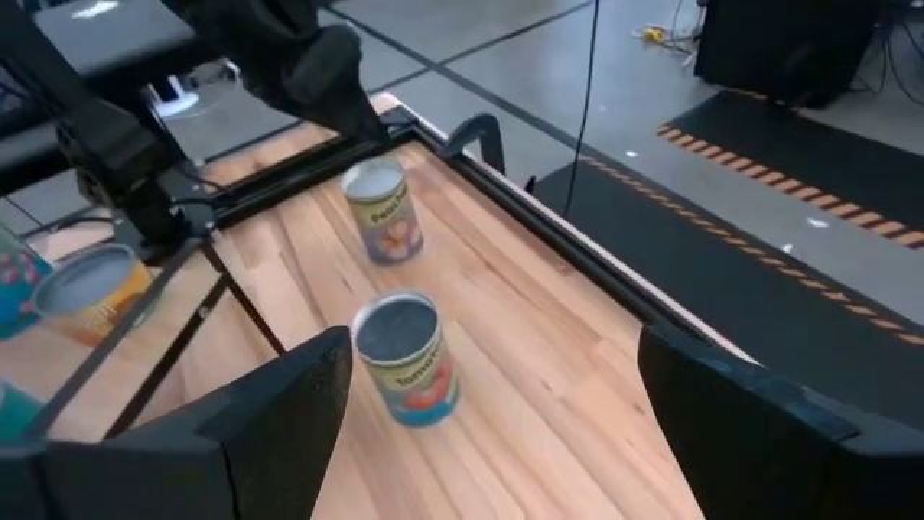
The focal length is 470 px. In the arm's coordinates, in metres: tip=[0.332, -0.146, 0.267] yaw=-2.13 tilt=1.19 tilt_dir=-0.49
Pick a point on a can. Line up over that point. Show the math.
Can: pixel (399, 340)
Going straight down, the gripper lands: below the picture
Error right in the picture ≈ -0.083 m
Error up in the picture ≈ 0.145 m
Picture right, in the arm's axes = (cos(yaw), sin(yaw)) = (cos(-2.13), sin(-2.13)) = (-0.531, -0.848)
Picture up, in the arm's axes = (-sin(yaw), cos(yaw)) = (0.848, -0.531)
Move = error right × picture right + error up × picture up = -0.083 × (-0.531, -0.848) + 0.145 × (0.848, -0.531) = (0.167, -0.007) m
New position = tip + move = (0.332, -0.146) + (0.167, -0.007) = (0.499, -0.153) m
Distance to move = √(0.167² + (-0.007)²) = 0.167 m
Lined up to begin with (within 0.02 m)? 0.167 ≥ 0.02, so no
